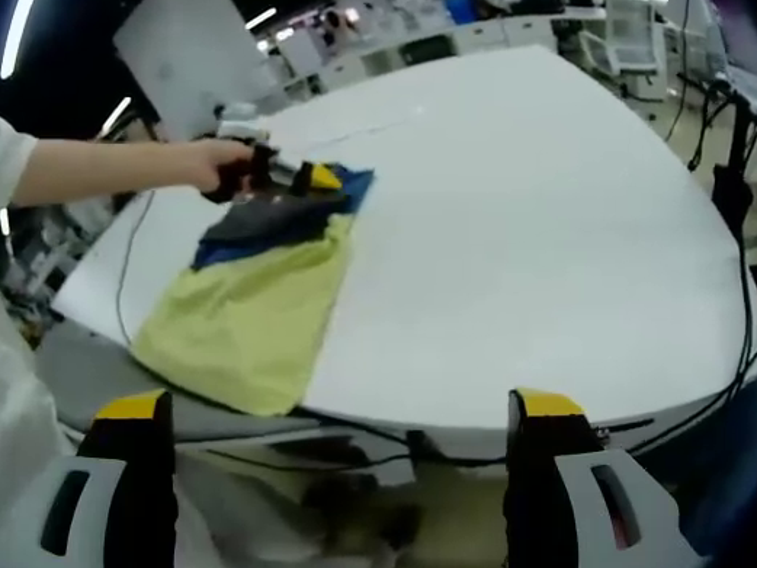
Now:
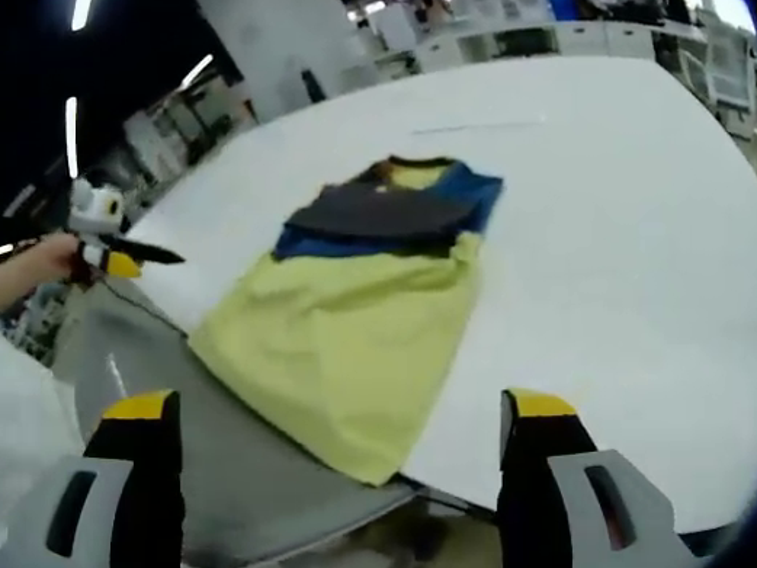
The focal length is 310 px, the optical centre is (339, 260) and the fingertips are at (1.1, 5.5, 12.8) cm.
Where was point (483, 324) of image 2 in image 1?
[353, 282]
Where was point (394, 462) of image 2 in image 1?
[293, 396]
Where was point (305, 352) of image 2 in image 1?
[221, 333]
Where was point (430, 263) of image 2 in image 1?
[310, 246]
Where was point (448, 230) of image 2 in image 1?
[323, 217]
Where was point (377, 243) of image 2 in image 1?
[270, 240]
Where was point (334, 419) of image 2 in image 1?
[246, 375]
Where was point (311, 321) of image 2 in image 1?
[224, 310]
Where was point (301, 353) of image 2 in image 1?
[218, 335]
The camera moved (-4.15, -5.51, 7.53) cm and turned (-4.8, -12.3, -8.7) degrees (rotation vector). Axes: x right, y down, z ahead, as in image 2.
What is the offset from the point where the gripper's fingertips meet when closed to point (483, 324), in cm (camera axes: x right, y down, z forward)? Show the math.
In image 1: (353, 282)
Lens distortion: too large to triangulate
Estimated depth ≈ 24.9 cm
Right of the camera ≈ 12.8 cm
Down from the camera ≈ 5.7 cm
From the fingertips = (right, down, depth) − fingertips = (12.8, 5.7, 24.9) − (1.1, 5.5, 12.8) = (11.7, 0.2, 12.1) cm
Between the fingers? no
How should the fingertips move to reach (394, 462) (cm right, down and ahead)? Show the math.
In image 1: (293, 396)
Lens distortion: too large to triangulate
Estimated depth ≈ 19.4 cm
Right of the camera ≈ 4.2 cm
Down from the camera ≈ 15.2 cm
From the fingertips = (right, down, depth) − fingertips = (4.2, 15.2, 19.4) − (1.1, 5.5, 12.8) = (3.1, 9.7, 6.6) cm
Between the fingers? no
